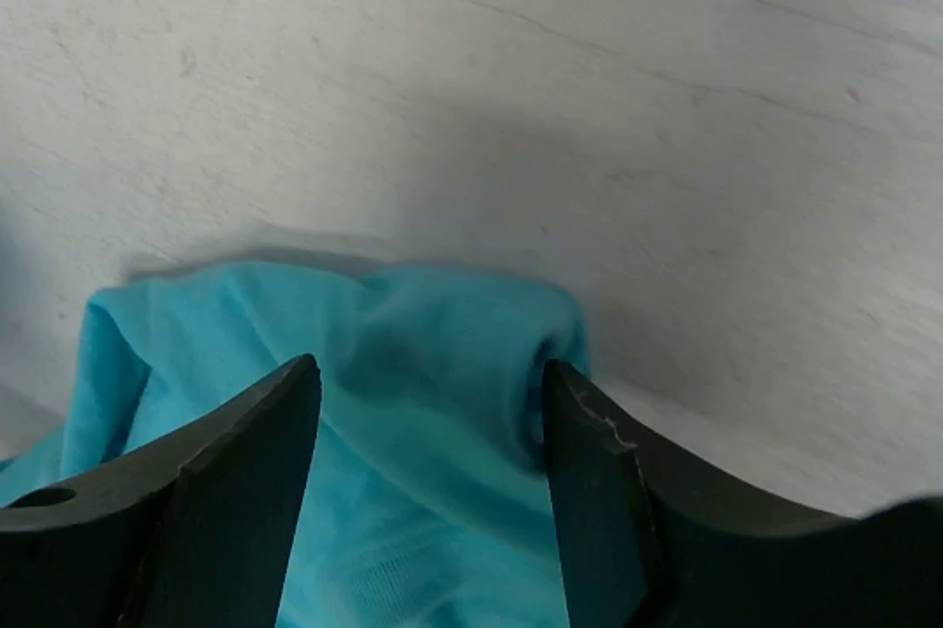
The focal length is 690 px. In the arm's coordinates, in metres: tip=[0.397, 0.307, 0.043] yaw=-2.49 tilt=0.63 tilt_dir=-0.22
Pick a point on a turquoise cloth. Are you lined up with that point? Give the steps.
Turquoise cloth: pixel (424, 593)
Where the gripper would land if it went straight down: (437, 364)
Gap right in the picture ≈ 0.001 m
Gap up in the picture ≈ -0.060 m
Picture right, in the arm's axes = (cos(yaw), sin(yaw)) = (cos(-2.49), sin(-2.49)) = (-0.795, -0.606)
Picture up, in the arm's axes = (-sin(yaw), cos(yaw)) = (0.606, -0.795)
Move = gap right × picture right + gap up × picture up = 0.001 × (-0.795, -0.606) + (-0.060) × (0.606, -0.795) = (-0.037, 0.047) m
Goal = tip + move = (0.397, 0.307) + (-0.037, 0.047) = (0.360, 0.354) m
Distance to move = √((-0.037)² + 0.047²) = 0.060 m
Lined up (within 0.02 m)? 0.060 ≥ 0.02, so no
